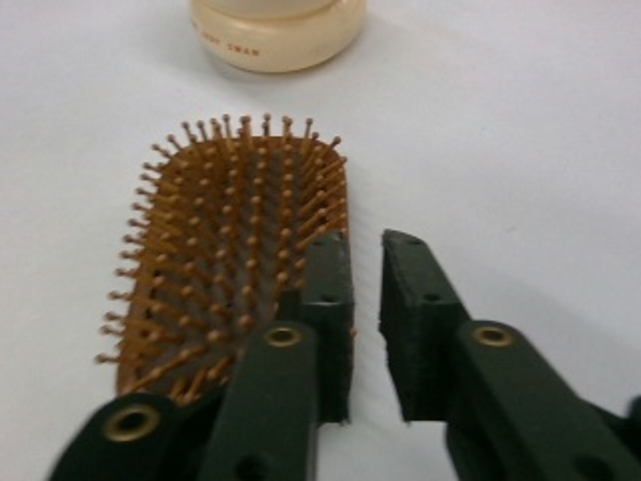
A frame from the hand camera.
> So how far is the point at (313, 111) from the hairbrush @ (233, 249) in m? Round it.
0.10 meters
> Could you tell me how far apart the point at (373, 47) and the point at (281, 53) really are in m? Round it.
0.06 meters
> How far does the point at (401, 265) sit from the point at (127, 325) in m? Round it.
0.11 meters
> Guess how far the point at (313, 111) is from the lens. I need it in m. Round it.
0.23 meters
